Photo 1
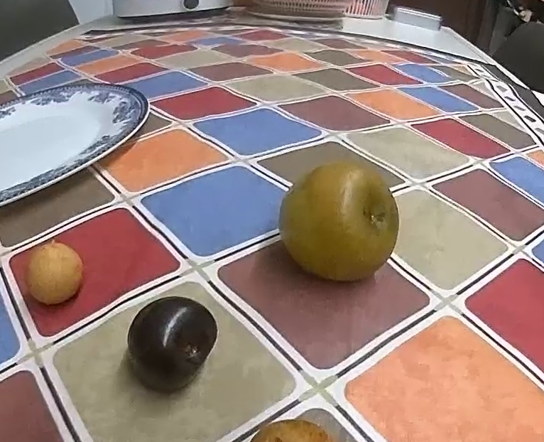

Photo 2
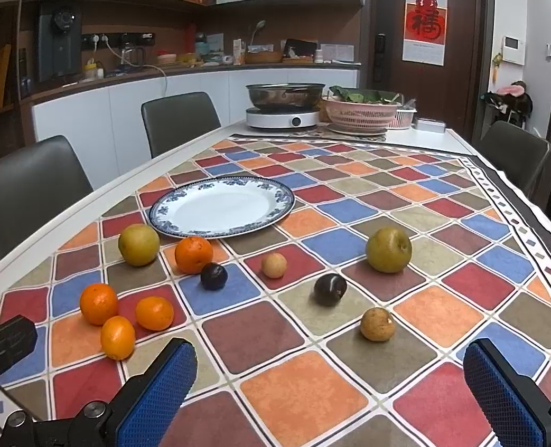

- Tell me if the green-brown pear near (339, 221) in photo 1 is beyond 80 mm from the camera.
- yes
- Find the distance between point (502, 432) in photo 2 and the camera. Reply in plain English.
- Close to 60 mm.
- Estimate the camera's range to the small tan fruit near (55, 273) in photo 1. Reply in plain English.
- The depth is 156 mm.
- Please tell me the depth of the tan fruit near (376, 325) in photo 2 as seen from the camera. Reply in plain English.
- About 235 mm from the camera.
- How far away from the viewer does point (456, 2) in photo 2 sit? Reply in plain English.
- About 1812 mm.
